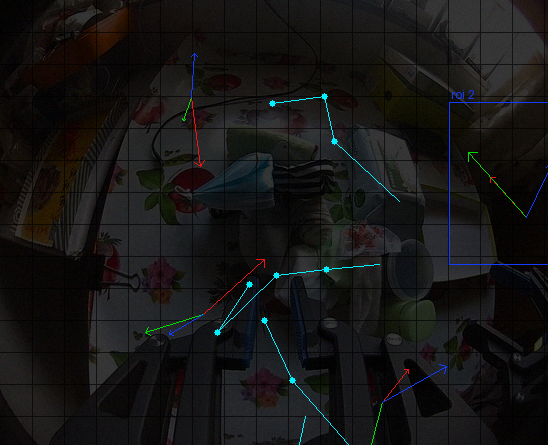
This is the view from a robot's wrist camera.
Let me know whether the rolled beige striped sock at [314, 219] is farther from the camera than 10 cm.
yes
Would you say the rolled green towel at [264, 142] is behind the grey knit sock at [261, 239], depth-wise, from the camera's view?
yes
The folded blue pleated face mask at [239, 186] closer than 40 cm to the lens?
yes
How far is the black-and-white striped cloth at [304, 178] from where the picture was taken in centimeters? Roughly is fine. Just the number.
18
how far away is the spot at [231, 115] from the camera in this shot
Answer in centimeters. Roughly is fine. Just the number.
30
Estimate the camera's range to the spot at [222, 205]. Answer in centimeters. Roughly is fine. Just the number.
20
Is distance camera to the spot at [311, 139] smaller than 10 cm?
no
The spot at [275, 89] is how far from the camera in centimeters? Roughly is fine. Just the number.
34
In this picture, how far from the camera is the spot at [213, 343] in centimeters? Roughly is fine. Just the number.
7
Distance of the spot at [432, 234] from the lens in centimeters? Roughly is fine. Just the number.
28
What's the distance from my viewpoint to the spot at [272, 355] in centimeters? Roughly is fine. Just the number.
21
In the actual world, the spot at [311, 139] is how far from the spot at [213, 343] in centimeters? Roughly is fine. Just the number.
31
